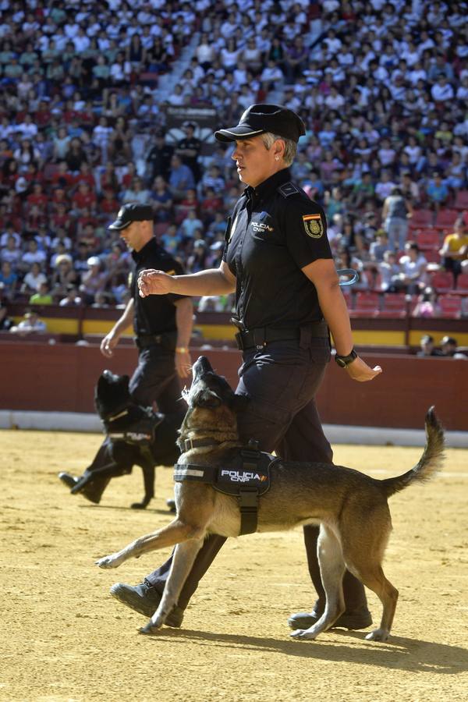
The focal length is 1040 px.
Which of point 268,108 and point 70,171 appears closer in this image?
point 268,108

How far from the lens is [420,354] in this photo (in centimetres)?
1499

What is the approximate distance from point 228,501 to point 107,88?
800 inches

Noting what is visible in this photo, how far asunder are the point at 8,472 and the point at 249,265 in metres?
6.10

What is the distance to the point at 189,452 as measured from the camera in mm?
4160

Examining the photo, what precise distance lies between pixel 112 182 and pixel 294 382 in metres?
17.1

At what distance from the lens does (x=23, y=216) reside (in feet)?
68.3

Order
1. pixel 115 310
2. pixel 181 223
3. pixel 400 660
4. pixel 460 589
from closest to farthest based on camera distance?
pixel 400 660 < pixel 460 589 < pixel 115 310 < pixel 181 223

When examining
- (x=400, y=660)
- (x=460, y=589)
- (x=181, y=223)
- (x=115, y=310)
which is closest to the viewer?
(x=400, y=660)

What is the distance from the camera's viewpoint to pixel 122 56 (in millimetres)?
23531

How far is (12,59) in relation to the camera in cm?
2431

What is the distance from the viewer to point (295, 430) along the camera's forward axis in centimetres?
443

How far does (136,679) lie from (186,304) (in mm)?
4053

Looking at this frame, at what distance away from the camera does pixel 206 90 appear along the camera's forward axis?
22.1 meters

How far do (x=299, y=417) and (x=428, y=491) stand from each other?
5.70m

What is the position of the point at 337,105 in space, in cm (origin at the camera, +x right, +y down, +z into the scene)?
(205, -486, 2066)

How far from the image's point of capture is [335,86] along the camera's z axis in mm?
20969

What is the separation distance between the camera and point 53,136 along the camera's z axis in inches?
870

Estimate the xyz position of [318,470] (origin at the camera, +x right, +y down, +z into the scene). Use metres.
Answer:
(0.34, 0.48, 4.16)

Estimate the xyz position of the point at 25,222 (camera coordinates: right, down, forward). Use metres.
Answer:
(-4.13, -2.54, 20.62)

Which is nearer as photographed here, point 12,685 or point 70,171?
point 12,685

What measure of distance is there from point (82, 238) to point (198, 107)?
3.84 m

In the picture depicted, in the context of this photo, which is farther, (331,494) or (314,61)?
(314,61)
